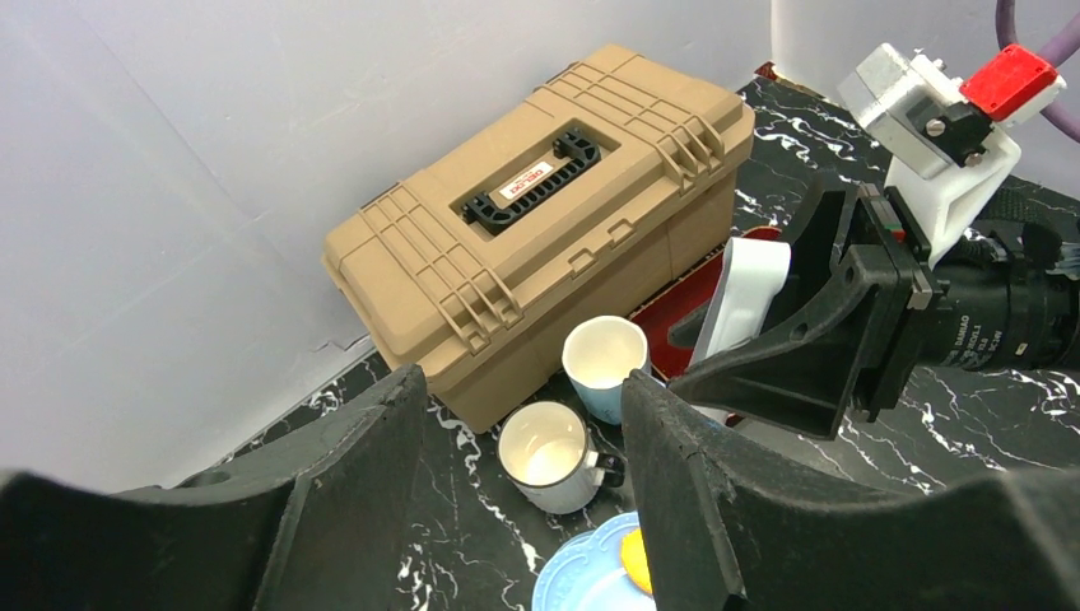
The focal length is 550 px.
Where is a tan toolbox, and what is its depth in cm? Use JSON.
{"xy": [530, 236], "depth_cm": 50.2}
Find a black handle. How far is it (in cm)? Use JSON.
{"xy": [609, 463], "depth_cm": 49.7}
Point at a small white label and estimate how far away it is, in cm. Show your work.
Location: (534, 175)
Edge pixels: (504, 196), (548, 164)
Span in pixels = √((548 - 504)² + (196 - 164)²) = 54 px
Actual span ≈ 5.9 cm
Distance = focal length · actual span / span in pixels = 550 · 5.9 / 54 = 60.1 cm
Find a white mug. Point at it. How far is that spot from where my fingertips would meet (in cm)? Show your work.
Where the fingertips would meet: at (521, 376), depth ≈ 14.9 cm
White mug: at (557, 470), depth ≈ 50.0 cm
Ahead = object depth - fingertip depth = 50.0 - 14.9 = 35.1 cm
Right of the fingertips ≈ 2.7 cm
Down from the fingertips ≈ 12.7 cm
Straight-line distance = √(ahead² + right² + down²) = √(35.1² + 2.7² + 12.7²) = 37.4 cm
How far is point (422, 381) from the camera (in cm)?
14.7
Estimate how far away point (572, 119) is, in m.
0.590
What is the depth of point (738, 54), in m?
0.863
